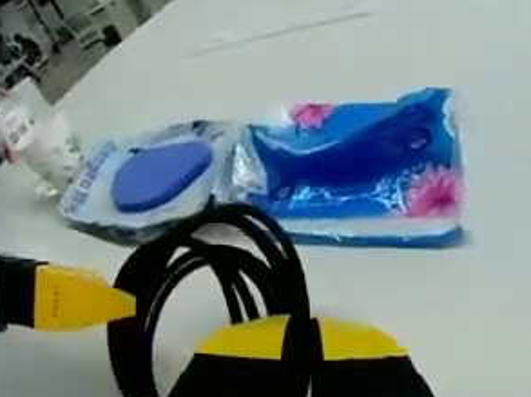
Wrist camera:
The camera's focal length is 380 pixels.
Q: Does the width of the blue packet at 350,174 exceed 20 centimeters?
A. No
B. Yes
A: A.
